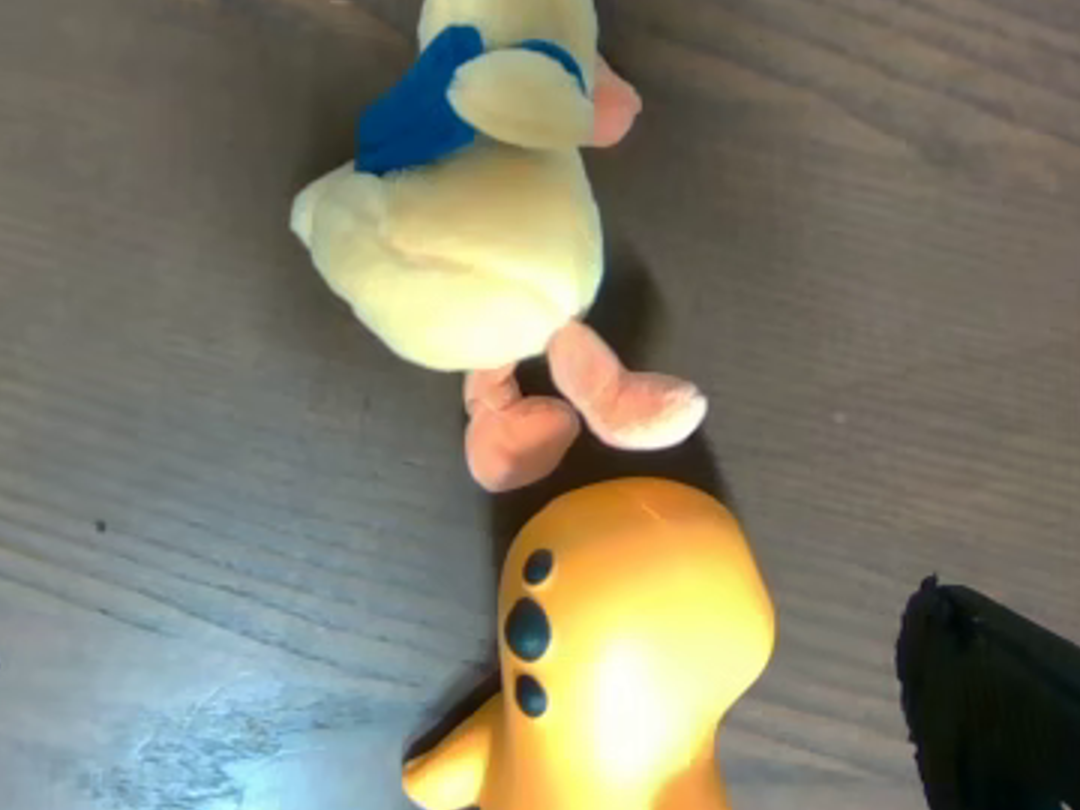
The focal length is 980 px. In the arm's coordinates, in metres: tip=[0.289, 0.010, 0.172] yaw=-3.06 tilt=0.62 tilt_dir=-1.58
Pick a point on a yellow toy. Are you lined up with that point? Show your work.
Yellow toy: at (448, 229)
Where the gripper would land if lowered straight down: (382, 515)
Gap right in the image: about 0.013 m
Gap up in the image: about 0.068 m
Image right, in the arm's axes = (cos(yaw), sin(yaw)) = (cos(-3.06), sin(-3.06)) = (-0.997, -0.082)
Image up, in the arm's axes = (-sin(yaw), cos(yaw)) = (0.082, -0.997)
Move = gap right * image right + gap up * image up = 0.013 * (-0.997, -0.082) + 0.068 * (0.082, -0.997) = (-0.007, -0.069) m
Goal = tip + move = (0.289, 0.010) + (-0.007, -0.069) = (0.282, -0.059) m
Distance to move = sqrt((-0.007)^2 + (-0.069)^2) = 0.069 m
Lined up (within 0.02 m)? 0.069 >= 0.02, so no
